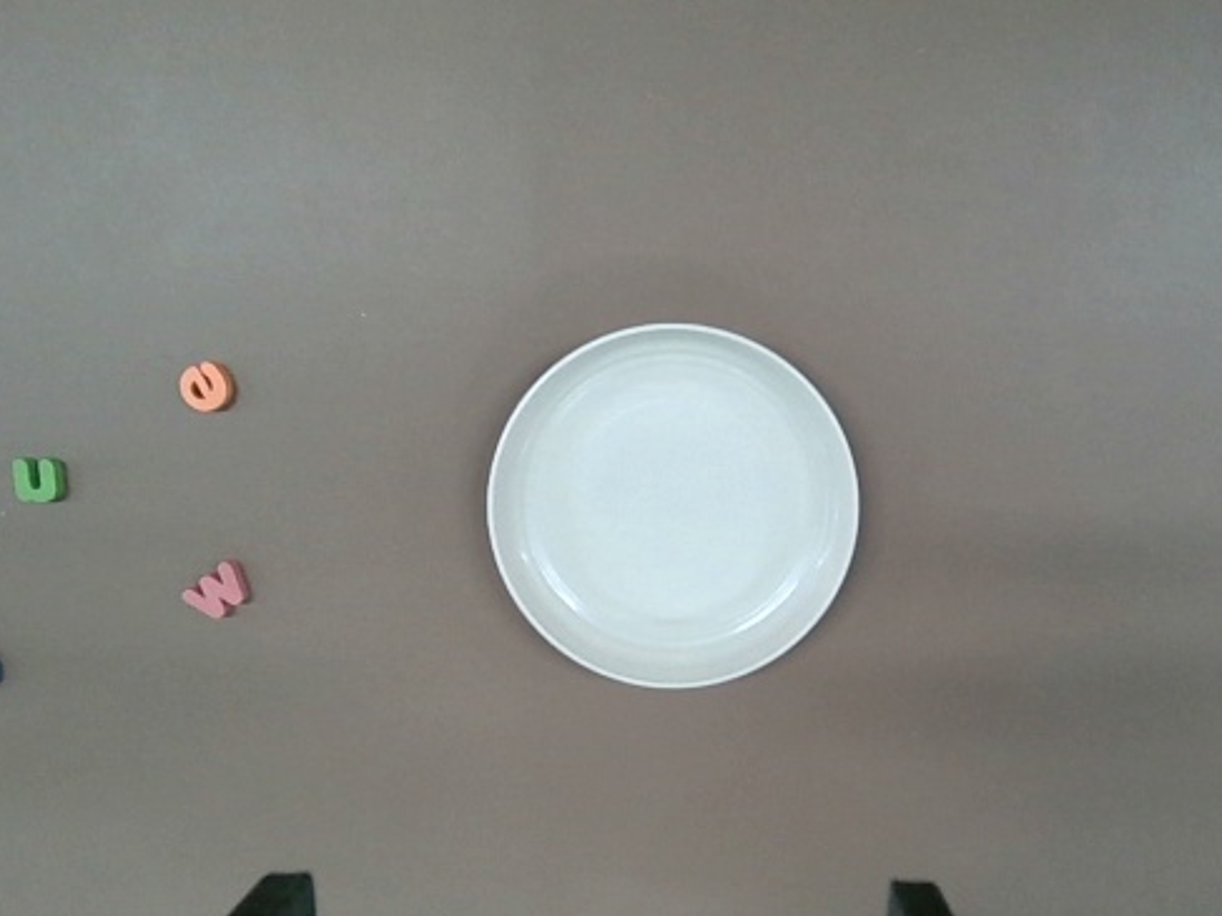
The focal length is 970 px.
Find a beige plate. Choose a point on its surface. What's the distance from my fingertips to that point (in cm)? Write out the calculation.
Where the fingertips would meet: pixel (609, 902), depth ≈ 16.4 cm
Beige plate: pixel (673, 508), depth ≈ 53.8 cm
Forward = object depth − fingertip depth = 53.8 − 16.4 = 37.4 cm
Right of the fingertips ≈ 1.1 cm
Down from the fingertips ≈ -8.2 cm
Distance = √(forward² + right² + down²) = √(37.4² + 1.1² + (-8.2)²) = 38.3 cm
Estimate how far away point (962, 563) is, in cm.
54.7
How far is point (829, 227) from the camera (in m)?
0.508
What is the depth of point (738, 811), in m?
0.584
